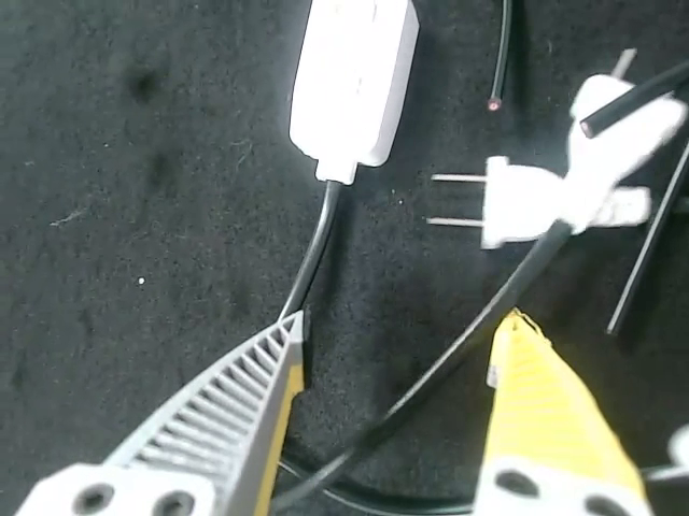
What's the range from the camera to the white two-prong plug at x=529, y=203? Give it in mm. Around 129 mm
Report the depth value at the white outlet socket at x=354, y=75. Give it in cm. Around 14.0 cm
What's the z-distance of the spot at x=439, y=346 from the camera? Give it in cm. Around 14.0 cm
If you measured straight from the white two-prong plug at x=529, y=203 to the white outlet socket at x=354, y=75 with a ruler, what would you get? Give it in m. Around 0.060 m
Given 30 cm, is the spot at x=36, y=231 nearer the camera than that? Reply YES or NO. YES
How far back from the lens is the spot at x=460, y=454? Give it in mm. Around 134 mm
